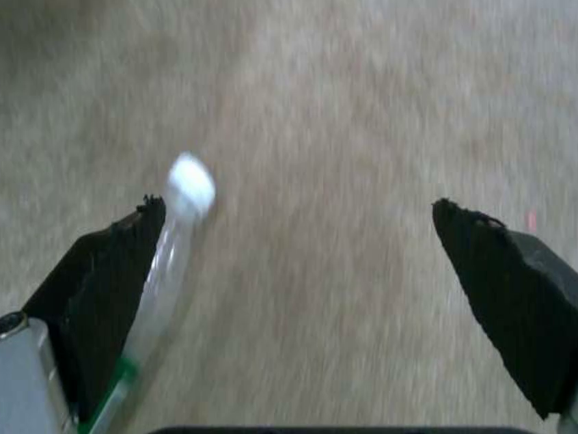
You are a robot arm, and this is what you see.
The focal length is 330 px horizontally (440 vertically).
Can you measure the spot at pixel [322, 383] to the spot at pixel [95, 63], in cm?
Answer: The distance is about 26.8 centimeters.
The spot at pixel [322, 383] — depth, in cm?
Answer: Its depth is about 23.1 centimeters.
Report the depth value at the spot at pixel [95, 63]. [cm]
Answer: 27.7 centimeters, roughly.
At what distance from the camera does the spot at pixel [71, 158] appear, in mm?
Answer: It's 251 millimeters away.
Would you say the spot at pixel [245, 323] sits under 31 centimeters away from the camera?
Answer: Yep
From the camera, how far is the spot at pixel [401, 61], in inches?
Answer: Its depth is about 12.6 inches.
